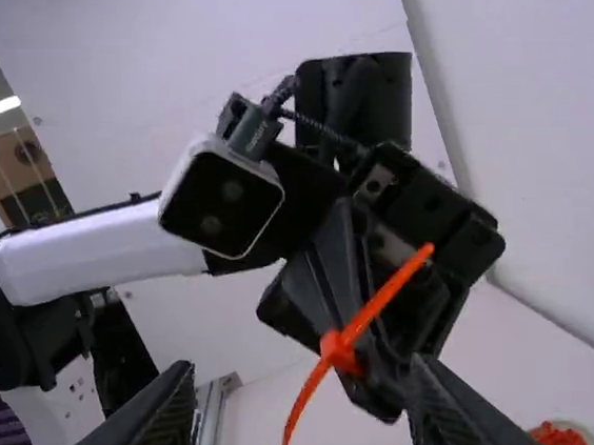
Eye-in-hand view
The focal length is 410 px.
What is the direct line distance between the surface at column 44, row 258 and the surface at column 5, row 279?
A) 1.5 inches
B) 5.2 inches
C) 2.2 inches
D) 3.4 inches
A

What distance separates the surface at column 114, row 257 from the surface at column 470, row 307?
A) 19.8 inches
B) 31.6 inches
B

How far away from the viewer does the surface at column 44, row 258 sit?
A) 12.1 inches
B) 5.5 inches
A

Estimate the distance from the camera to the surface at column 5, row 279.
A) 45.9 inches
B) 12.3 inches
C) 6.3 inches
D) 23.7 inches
B

